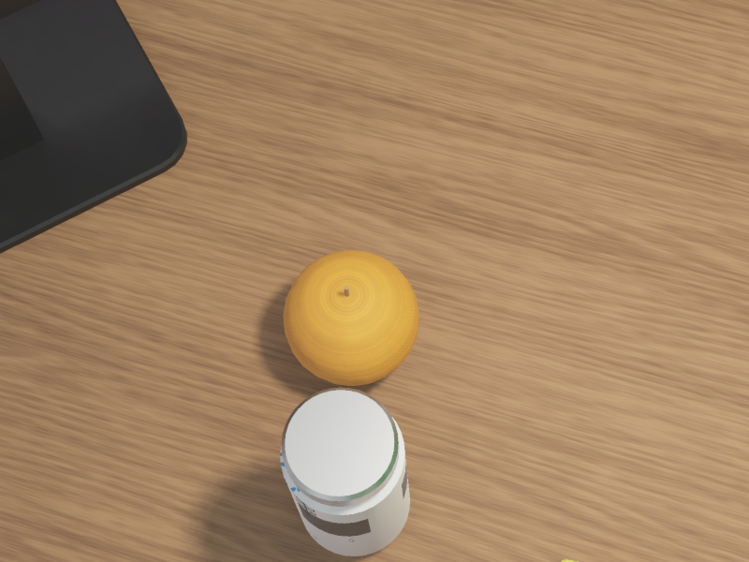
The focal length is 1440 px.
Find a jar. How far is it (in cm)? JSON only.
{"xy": [346, 470], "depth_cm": 69.4}
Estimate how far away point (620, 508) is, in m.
0.81
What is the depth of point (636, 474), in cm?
81.4
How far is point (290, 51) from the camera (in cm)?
93.2
